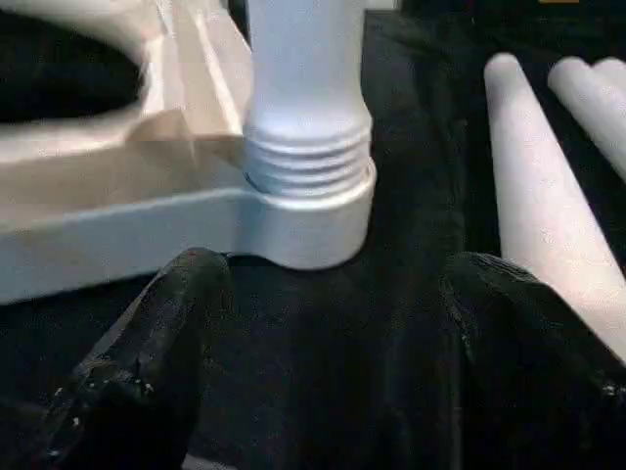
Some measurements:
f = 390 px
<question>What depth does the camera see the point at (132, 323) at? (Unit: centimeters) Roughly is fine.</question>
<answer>Somewhere near 7 cm.</answer>
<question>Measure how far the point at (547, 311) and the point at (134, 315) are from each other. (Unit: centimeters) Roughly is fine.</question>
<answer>Straight line: 8 cm.</answer>
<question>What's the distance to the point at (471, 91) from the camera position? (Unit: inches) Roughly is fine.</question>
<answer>Somewhere near 11 in.</answer>
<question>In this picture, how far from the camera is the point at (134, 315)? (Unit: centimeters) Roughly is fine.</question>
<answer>Around 7 cm.</answer>
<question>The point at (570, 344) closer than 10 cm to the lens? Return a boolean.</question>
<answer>true</answer>
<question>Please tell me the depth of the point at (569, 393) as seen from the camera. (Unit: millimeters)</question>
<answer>About 62 mm from the camera.</answer>
